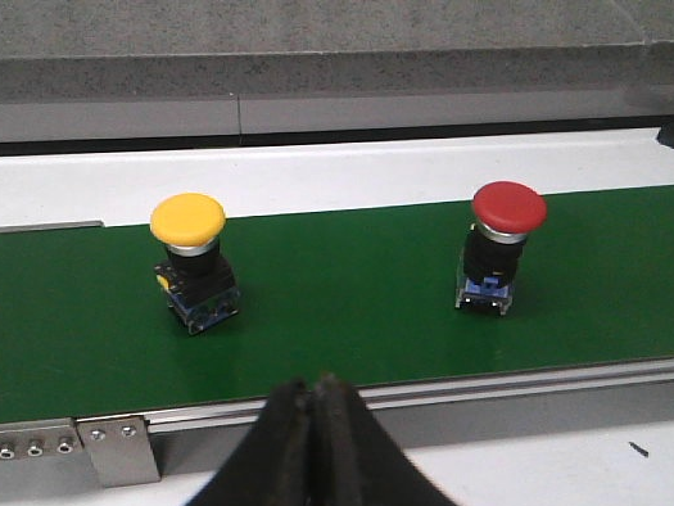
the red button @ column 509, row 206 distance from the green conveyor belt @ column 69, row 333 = 25.2 centimetres
